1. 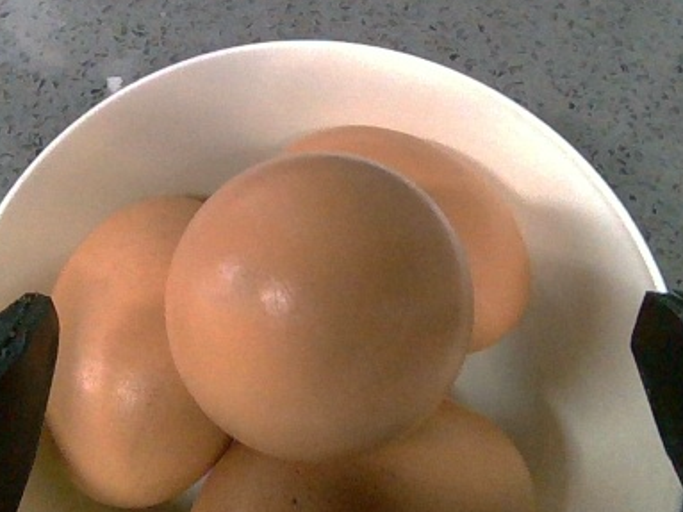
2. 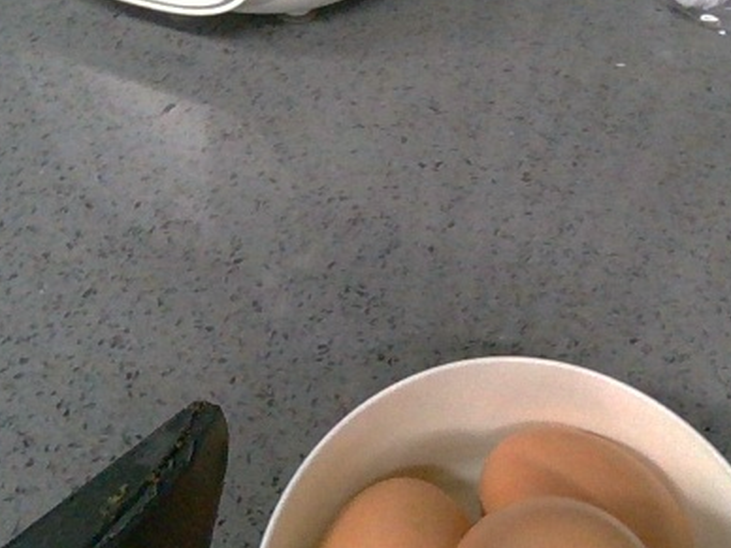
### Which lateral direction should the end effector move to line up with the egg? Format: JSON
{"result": "right"}

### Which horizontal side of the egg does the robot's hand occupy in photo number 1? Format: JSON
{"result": "right"}

